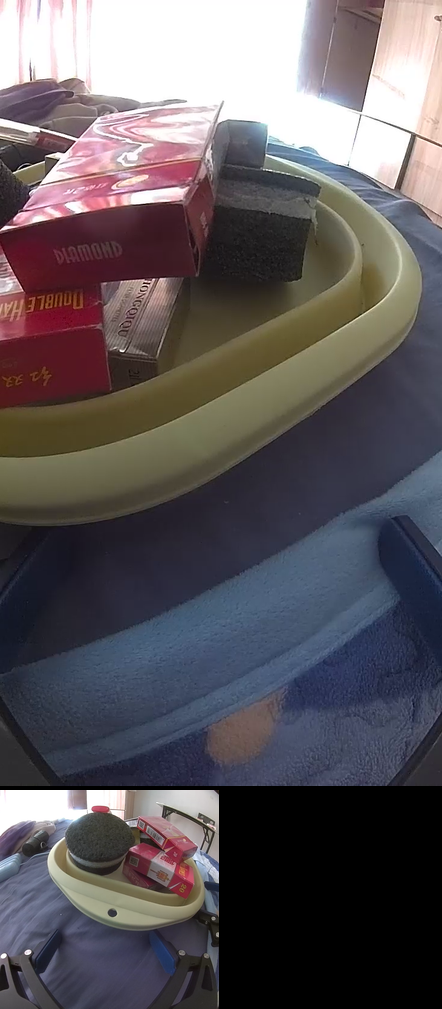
**What's the distance to the spot at (131, 899) from the camera position?**
Roughly 0.069 m from the viewpoint.

**closer to camera: the bed at (38, 899) or the basin at (139, 914)?**
The basin, by the look of it.

**Which is closer: the spot at (62, 904), the spot at (69, 893)?**
the spot at (69, 893)

